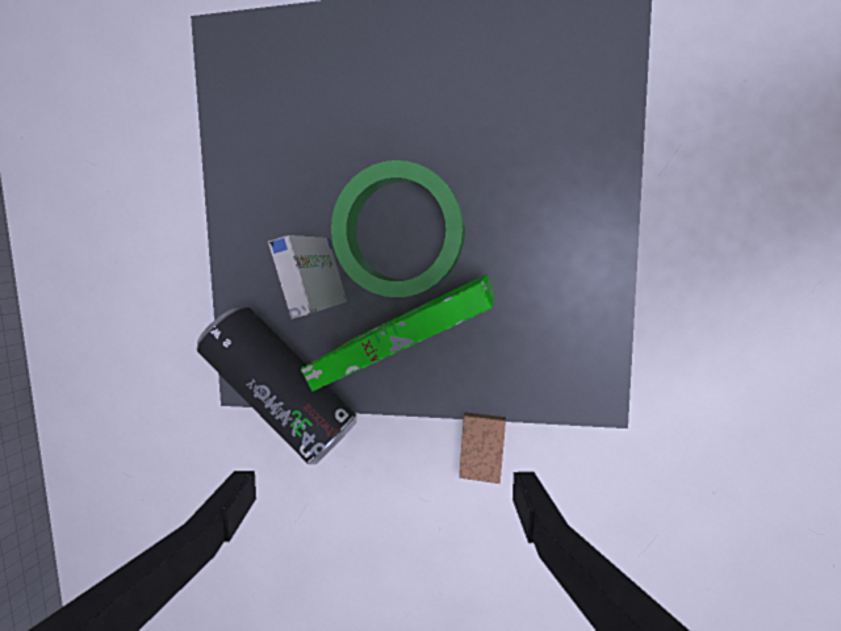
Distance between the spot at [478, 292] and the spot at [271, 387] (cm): 18.1
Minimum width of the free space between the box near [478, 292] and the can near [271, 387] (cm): 3.0
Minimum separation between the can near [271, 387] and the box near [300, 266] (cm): 4.3
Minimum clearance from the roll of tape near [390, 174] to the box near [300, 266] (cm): 1.1
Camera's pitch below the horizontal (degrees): 77
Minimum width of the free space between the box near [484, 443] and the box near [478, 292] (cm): 7.8
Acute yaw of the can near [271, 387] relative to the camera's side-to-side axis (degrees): 44
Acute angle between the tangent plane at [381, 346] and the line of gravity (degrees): 90
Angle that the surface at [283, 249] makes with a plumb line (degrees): 89
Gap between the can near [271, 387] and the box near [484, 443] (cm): 8.6
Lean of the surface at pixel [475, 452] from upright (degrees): 90
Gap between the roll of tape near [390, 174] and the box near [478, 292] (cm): 1.0
